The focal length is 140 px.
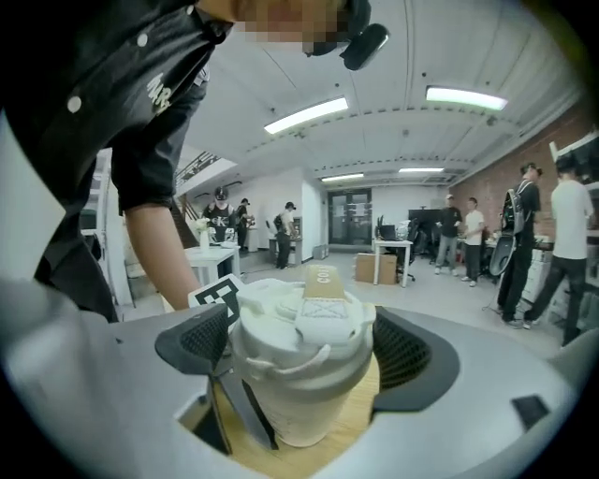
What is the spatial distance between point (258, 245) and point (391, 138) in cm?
462.8

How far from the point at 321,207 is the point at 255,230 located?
8.349ft

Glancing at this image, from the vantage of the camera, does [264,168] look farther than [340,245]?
No

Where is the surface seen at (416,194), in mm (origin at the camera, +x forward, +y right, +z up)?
(3943, 4108, 1479)

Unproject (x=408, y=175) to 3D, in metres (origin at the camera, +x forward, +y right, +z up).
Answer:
(3.578, 3.466, 1.930)

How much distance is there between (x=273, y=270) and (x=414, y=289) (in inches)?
114.66

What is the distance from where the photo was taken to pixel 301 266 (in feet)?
12.23

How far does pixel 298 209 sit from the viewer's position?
12.819 ft

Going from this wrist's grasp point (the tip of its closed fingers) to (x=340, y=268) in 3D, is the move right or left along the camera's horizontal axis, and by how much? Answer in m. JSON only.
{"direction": "right", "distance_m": 1.027}

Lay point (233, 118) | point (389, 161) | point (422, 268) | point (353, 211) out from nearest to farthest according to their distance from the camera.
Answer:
point (233, 118) → point (422, 268) → point (389, 161) → point (353, 211)

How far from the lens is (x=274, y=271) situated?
328.8 cm

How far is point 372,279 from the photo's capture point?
233.0 cm

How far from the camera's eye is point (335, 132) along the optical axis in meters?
2.38

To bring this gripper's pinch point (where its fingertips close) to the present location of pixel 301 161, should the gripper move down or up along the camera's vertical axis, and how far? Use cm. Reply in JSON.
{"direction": "up", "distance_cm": 216.6}

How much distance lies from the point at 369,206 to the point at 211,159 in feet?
19.71

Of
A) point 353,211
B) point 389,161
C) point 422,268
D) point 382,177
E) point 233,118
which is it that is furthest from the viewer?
point 353,211

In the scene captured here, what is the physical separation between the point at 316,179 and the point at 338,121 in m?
2.75

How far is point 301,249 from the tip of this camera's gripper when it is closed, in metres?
3.79

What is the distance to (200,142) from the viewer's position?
2.30 metres

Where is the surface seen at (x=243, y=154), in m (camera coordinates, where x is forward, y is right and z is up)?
(3.136, -1.354, 2.056)

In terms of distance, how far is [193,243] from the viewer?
5056mm

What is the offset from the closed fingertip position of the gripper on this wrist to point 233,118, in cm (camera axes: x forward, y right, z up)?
(177.6, -109.6, 208.6)

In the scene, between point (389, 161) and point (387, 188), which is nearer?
point (389, 161)

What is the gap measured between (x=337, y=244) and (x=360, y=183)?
2526mm

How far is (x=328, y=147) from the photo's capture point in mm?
2941

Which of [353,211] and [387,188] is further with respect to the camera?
[353,211]

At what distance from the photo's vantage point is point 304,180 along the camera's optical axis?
3970 mm
